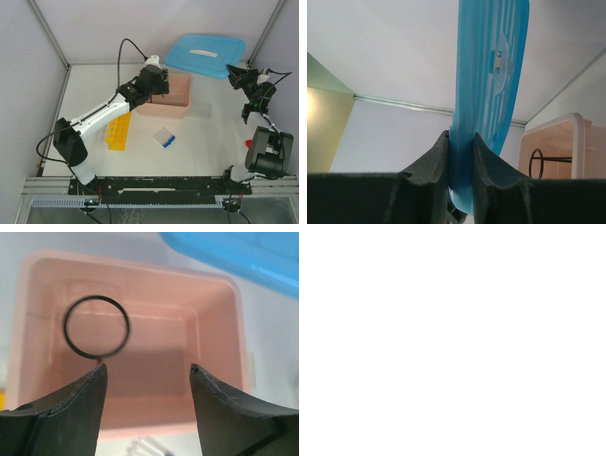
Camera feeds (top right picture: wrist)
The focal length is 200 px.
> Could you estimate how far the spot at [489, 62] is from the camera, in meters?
0.133 m
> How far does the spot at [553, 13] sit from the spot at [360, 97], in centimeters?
102.2 cm
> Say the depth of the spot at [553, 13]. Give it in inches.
16.6 in
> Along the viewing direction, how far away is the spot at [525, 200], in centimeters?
3.1 cm
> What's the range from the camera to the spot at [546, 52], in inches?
21.2 in
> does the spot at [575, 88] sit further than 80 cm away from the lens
no
